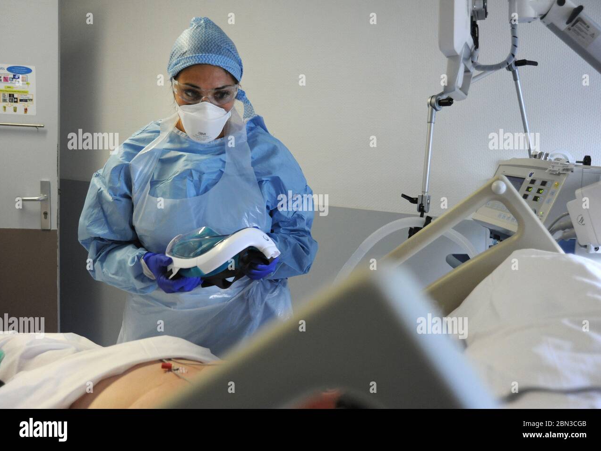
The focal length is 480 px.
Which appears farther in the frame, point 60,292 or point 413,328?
point 60,292

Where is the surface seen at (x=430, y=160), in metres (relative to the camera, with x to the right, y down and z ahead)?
(0.61, -0.31, 2.26)

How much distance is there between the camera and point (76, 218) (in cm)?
275

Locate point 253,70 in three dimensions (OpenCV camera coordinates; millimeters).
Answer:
(-246, -811, 2523)

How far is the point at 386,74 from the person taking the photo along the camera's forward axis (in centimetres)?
250

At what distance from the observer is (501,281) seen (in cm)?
100

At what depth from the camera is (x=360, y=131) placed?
8.33 ft

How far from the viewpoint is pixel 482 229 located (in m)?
2.52

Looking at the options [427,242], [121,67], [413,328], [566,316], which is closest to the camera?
[413,328]

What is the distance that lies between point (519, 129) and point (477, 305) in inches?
70.2

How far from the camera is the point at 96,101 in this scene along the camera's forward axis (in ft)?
8.74

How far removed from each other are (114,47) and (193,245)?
1.85m

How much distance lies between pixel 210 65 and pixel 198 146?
25 centimetres

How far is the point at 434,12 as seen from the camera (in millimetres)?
2467

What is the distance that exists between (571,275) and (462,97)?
1.09 meters

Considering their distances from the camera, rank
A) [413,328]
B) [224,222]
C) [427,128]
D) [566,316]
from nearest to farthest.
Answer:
[413,328]
[566,316]
[224,222]
[427,128]

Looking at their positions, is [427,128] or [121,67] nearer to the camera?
[427,128]

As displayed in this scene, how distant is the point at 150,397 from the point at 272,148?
901 mm

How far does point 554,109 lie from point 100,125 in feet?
7.95

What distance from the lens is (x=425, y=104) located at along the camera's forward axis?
2524mm

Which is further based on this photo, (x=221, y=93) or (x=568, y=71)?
(x=568, y=71)

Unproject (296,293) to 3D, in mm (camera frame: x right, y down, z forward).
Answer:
(-22, 370, 2625)
